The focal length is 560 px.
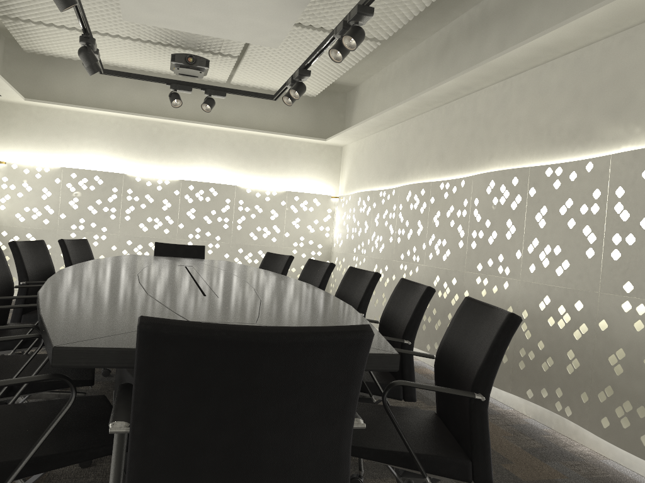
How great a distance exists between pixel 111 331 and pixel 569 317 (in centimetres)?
240

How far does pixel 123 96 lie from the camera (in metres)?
6.04

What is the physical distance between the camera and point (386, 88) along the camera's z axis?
5.55 metres

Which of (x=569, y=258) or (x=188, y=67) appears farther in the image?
(x=188, y=67)

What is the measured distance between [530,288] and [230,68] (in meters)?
3.75

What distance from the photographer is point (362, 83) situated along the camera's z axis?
625 cm

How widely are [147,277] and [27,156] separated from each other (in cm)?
406

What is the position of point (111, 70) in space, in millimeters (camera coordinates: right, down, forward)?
(-1686, -1365, 4457)

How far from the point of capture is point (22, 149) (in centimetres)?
577

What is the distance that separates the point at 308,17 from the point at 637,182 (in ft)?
8.49

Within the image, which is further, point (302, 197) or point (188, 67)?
point (302, 197)

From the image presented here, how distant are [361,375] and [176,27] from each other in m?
3.12

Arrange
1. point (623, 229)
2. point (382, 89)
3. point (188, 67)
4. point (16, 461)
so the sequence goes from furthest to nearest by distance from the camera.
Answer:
point (382, 89) > point (188, 67) > point (623, 229) > point (16, 461)

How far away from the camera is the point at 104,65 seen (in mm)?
5974

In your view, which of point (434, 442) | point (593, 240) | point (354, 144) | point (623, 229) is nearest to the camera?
point (434, 442)

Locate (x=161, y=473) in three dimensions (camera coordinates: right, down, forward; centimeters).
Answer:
(-28, 40, 97)

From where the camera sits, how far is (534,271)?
3.06 meters

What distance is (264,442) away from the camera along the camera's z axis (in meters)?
1.00

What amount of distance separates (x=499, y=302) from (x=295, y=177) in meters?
3.69

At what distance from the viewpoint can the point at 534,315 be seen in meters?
3.04

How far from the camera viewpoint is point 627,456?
97.8 inches

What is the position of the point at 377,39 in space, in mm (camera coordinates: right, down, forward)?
(439, -1613, 4450)

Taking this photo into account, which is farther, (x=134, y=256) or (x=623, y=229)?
(x=134, y=256)
